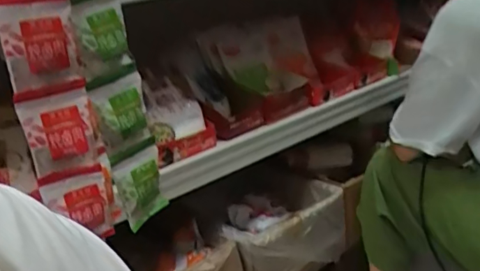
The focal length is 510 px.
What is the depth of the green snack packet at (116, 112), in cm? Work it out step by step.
Opposite edges: (93, 88), (115, 152)
Actual size ≈ 10.1 cm
Size in the image = √((115 - 93)² + (152 - 88)²) = 68 px
Distance = focal length × actual size / size in the image = 510 × 10.1 / 68 = 75.8 cm
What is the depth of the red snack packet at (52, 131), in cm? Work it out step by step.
Opposite edges: (51, 94), (69, 168)
Actual size ≈ 10.2 cm
Size in the image = √((69 - 51)² + (168 - 94)²) = 76 px
Distance = focal length × actual size / size in the image = 510 × 10.2 / 76 = 68.4 cm
